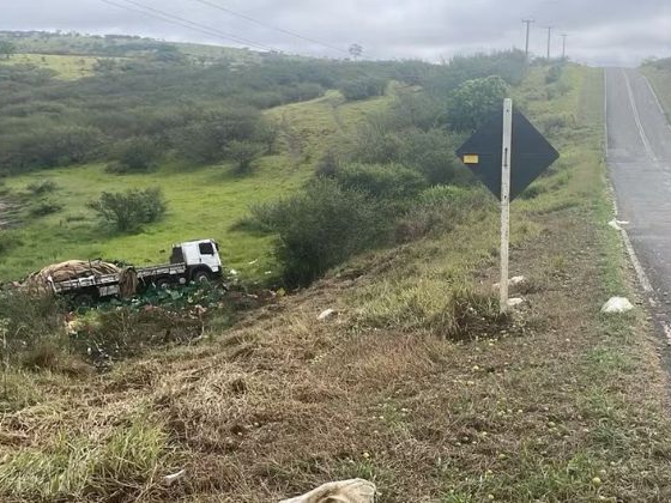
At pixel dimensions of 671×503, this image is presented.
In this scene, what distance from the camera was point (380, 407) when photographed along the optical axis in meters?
5.56

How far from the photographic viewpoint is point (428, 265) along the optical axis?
1351 cm

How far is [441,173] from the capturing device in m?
31.2

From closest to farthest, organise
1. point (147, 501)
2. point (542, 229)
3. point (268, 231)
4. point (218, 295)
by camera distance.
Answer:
point (147, 501), point (542, 229), point (218, 295), point (268, 231)

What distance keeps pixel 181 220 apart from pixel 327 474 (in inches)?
1253

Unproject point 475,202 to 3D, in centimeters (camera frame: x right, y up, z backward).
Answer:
(443, 154, -2156)

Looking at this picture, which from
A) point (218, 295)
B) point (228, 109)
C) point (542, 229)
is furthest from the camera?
point (228, 109)

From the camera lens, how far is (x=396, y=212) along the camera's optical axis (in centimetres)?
2507

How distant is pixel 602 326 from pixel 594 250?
16.6 feet

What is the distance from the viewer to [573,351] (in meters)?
6.61

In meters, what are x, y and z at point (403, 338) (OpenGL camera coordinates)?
(0.73, -0.93, -7.30)

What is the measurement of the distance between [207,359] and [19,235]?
1111 inches

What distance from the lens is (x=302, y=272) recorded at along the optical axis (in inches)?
883

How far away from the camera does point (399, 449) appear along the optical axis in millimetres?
4771

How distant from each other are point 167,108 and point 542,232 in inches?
2218

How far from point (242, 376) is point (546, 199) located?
16.9 meters

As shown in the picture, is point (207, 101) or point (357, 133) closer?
point (357, 133)

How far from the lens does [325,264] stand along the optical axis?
21921 mm

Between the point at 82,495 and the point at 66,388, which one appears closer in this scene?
the point at 82,495

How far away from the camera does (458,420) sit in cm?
512

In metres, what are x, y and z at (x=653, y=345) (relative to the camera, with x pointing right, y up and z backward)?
(3.29, -0.97, -7.04)

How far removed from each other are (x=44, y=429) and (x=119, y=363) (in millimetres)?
4985

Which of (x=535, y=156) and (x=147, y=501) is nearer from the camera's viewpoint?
(x=147, y=501)
